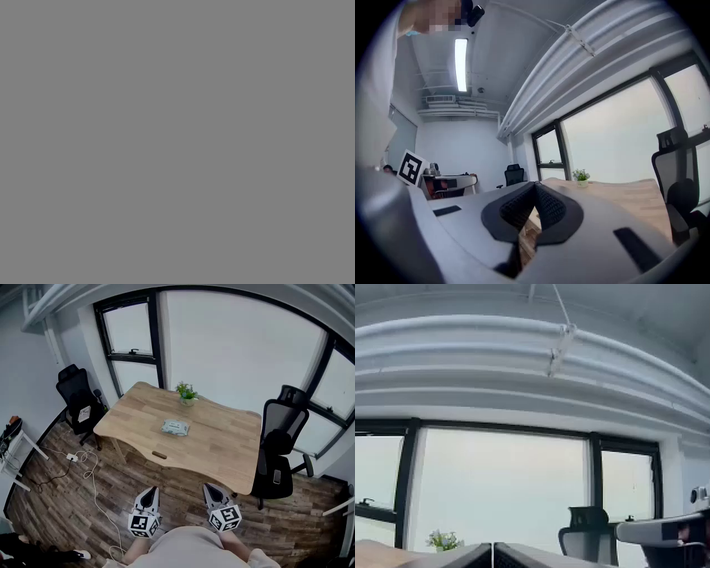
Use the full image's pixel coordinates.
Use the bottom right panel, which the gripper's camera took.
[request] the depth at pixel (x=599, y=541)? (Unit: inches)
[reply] 40.7 in
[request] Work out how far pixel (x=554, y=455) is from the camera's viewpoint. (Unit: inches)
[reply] 61.7 in
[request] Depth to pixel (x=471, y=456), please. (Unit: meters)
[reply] 1.369 m
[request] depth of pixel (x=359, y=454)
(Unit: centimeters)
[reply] 107.8 cm
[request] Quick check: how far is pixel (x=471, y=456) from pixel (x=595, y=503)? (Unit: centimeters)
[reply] 117.5 cm
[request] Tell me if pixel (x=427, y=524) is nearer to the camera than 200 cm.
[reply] yes
